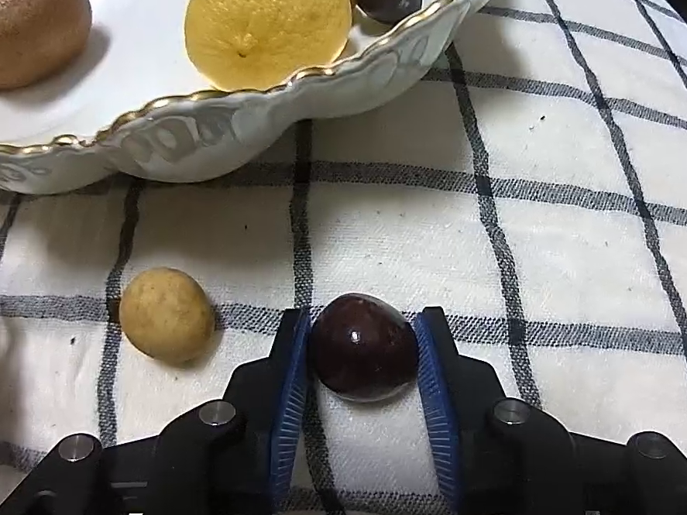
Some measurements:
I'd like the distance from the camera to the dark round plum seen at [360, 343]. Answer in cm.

10.8

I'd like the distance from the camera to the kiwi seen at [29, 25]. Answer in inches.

5.8

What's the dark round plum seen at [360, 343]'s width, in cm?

2.8

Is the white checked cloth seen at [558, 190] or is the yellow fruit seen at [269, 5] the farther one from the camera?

white checked cloth

